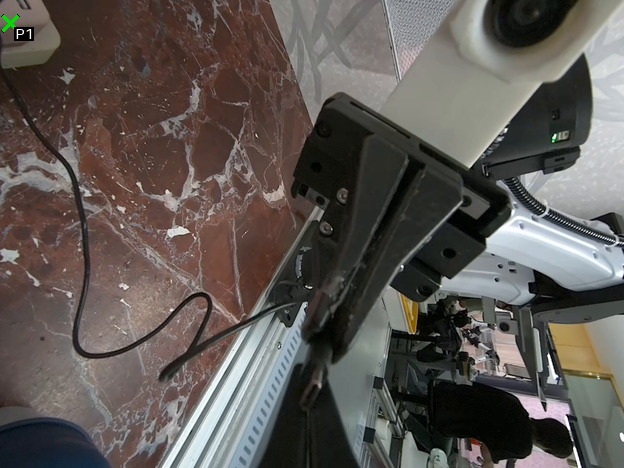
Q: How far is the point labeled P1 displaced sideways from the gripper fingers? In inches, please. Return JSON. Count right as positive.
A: {"right_in": -6.3}
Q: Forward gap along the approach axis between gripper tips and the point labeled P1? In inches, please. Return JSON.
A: {"estimate_in": 4.7}
